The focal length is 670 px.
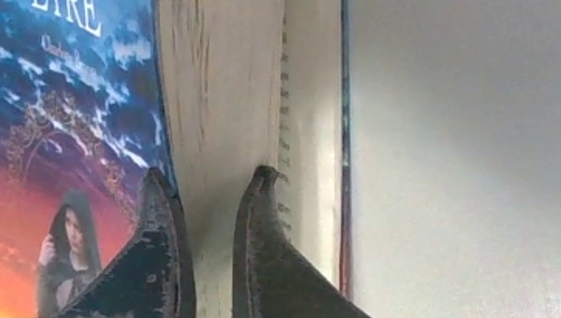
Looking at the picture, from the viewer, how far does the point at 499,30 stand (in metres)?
0.117

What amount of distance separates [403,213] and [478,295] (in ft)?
0.076

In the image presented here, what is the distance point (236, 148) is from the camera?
0.509 ft

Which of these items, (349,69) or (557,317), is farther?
(349,69)

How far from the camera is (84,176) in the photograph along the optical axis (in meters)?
0.187

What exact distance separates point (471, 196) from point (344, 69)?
1.66 inches

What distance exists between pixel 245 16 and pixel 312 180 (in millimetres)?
44

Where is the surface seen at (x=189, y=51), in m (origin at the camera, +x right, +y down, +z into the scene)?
(-0.020, -0.024, 0.147)

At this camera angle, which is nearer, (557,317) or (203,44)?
(557,317)

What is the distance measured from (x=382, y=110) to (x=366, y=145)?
0.011m

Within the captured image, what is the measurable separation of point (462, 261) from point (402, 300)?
0.026 metres

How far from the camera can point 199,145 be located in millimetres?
151

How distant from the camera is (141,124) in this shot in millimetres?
156

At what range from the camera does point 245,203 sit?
0.129 meters

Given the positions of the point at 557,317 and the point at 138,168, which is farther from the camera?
the point at 138,168

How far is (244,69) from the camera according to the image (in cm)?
15.4

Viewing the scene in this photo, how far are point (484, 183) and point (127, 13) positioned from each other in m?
0.085

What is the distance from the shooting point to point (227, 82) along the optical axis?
6.01 inches

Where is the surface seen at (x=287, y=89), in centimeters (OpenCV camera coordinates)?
(0.1, -1.7, 16.4)

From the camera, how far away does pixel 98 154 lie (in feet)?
0.581

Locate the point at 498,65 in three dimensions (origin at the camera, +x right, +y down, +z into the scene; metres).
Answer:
(0.038, -0.017, 0.120)

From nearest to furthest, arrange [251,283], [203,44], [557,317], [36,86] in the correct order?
[251,283] < [557,317] < [203,44] < [36,86]

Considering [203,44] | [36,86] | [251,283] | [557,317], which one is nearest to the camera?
[251,283]
